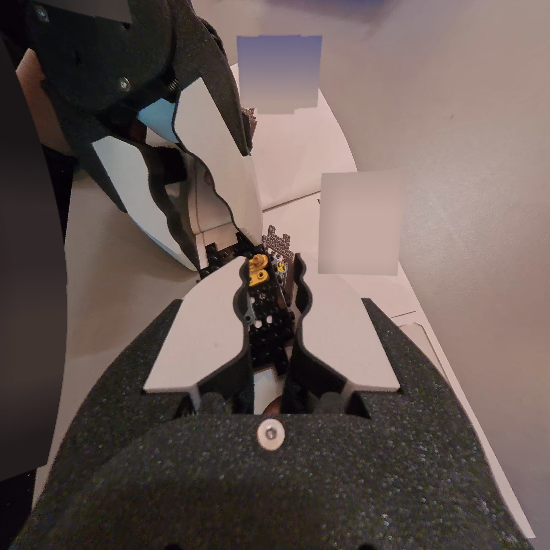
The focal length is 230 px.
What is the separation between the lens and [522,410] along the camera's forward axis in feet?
0.35

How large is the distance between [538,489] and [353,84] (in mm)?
271

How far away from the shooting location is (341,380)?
0.06 m

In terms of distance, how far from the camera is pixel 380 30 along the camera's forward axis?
0.20 metres

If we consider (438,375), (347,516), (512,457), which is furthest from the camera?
(512,457)

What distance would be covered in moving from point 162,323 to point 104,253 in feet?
0.54

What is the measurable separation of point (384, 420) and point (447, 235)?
12.7 centimetres

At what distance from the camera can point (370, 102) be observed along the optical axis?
0.18 metres

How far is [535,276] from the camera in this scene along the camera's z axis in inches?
4.77

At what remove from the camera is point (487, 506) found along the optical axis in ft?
0.14

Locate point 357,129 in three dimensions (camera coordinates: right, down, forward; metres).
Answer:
(0.063, -0.112, 0.177)

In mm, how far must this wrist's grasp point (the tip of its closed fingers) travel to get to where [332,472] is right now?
111

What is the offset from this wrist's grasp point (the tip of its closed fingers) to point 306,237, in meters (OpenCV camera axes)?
(0.023, -0.016, 0.015)

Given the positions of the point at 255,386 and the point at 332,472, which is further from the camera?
the point at 255,386

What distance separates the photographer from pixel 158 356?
71 millimetres

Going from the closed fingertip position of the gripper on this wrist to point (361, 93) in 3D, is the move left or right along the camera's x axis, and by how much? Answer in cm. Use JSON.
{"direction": "right", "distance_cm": 7.2}

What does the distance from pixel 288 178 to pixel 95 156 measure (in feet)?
0.40

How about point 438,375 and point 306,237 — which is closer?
point 438,375

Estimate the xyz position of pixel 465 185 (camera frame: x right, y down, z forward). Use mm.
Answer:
(119, -56, 144)

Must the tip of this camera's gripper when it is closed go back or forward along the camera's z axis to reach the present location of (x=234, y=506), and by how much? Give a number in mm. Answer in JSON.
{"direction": "back", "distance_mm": 103}

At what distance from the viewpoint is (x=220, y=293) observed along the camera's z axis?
0.317 ft

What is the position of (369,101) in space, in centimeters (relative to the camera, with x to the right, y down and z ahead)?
(7.4, -13.7, 18.3)

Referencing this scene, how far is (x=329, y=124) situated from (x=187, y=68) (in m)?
0.11

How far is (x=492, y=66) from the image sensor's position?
0.541 feet

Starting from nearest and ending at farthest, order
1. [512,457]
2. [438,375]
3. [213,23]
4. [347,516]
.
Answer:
[347,516], [438,375], [512,457], [213,23]

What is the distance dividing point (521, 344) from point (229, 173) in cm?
17.5

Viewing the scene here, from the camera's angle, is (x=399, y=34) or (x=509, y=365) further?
(x=399, y=34)
